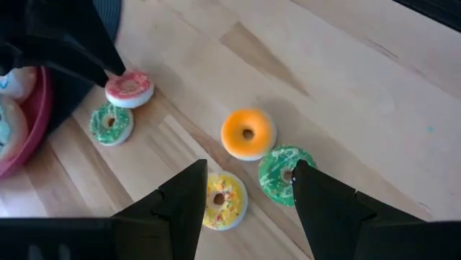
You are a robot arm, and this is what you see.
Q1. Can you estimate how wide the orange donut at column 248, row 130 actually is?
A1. 0.049 metres

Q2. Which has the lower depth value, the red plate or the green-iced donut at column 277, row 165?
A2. the green-iced donut

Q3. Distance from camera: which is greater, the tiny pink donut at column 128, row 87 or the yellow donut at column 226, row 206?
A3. the tiny pink donut

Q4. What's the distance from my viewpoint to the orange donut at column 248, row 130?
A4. 0.212 metres

